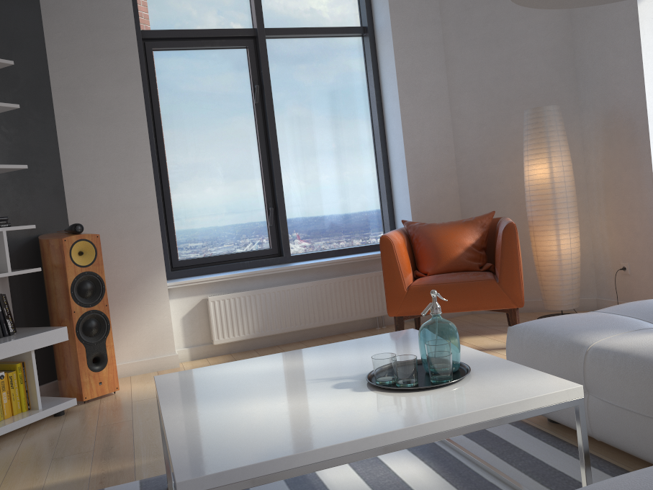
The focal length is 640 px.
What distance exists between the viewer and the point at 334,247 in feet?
17.8

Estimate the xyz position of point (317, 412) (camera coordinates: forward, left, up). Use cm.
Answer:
(178, 2, -46)

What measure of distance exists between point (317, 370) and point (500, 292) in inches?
80.9

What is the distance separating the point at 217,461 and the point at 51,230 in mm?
3199

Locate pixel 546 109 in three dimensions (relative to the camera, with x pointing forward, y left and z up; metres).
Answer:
(4.43, -1.54, 0.95)

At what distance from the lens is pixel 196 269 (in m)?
4.97

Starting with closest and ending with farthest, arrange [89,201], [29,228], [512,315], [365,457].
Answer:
[365,457] → [29,228] → [512,315] → [89,201]

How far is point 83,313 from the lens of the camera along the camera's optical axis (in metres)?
3.89

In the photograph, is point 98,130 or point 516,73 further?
point 516,73

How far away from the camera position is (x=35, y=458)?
3.03 meters

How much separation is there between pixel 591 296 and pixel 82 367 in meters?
3.65

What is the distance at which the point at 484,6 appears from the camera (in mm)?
5004

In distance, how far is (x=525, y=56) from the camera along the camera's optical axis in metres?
4.90

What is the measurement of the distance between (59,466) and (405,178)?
328cm

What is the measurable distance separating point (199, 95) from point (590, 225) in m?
3.20

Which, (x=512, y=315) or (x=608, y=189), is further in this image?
(x=608, y=189)

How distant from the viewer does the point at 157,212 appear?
179 inches

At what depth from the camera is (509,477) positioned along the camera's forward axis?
216 centimetres

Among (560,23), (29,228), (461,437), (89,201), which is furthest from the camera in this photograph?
(560,23)

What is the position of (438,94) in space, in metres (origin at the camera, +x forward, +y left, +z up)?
(5.18, -0.91, 1.23)

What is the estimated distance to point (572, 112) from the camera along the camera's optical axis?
4789 mm

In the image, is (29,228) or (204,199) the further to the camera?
(204,199)

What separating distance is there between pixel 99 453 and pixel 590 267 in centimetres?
367
